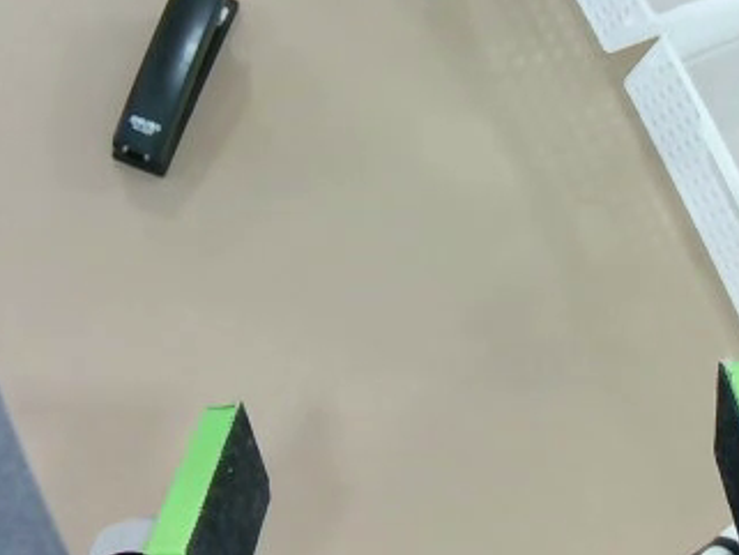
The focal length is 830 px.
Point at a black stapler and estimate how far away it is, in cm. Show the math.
Position in the image: (201, 10)
Endpoints: (145, 52), (204, 78)
Apparent size = √((204 - 145)² + (78 - 52)²) = 64 px
Physical size ≈ 3.6 cm
Depth = focal length × physical size / apparent size = 830 × 3.6 / 64 = 46.7 cm
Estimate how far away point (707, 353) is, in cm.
52.0
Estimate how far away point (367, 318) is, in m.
0.470
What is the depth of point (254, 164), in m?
0.479
